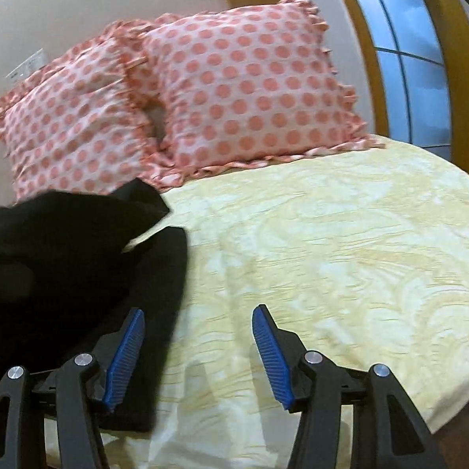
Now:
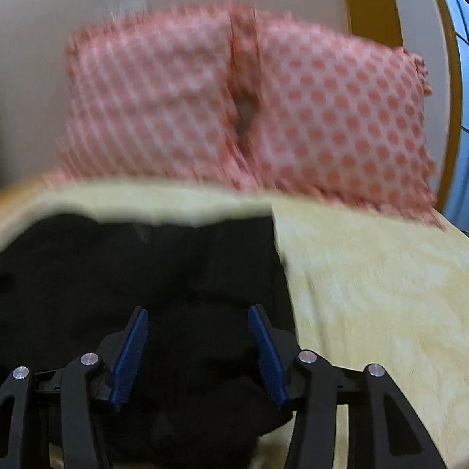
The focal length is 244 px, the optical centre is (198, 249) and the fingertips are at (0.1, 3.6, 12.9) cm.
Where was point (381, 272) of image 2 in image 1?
[304, 207]
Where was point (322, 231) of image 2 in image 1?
[239, 195]
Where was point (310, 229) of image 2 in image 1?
[227, 197]
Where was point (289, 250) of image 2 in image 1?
[204, 226]
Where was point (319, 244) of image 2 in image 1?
[235, 208]
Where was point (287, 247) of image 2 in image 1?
[202, 224]
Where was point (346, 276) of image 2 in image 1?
[264, 224]
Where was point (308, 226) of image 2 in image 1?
[226, 196]
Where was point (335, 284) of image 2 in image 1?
[252, 235]
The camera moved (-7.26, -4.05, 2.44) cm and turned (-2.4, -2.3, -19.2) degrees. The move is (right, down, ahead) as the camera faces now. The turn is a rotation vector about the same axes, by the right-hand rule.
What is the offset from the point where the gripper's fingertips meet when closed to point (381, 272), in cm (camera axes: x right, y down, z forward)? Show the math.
In image 1: (304, 207)
Lens distortion: too large to triangulate
Depth ≈ 22.8 cm
Right of the camera ≈ 21.6 cm
Down from the camera ≈ 2.6 cm
From the fingertips = (right, down, depth) − fingertips = (21.6, 2.6, 22.8) − (0.1, 3.6, 12.9) = (21.5, -1.0, 9.9) cm
Between the fingers? no
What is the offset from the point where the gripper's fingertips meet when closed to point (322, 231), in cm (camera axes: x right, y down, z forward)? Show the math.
In image 1: (239, 195)
Lens distortion: too large to triangulate
Depth ≈ 30.4 cm
Right of the camera ≈ 17.0 cm
Down from the camera ≈ -2.5 cm
From the fingertips = (right, down, depth) − fingertips = (17.0, -2.5, 30.4) − (0.1, 3.6, 12.9) = (16.9, -6.1, 17.5) cm
Between the fingers? no
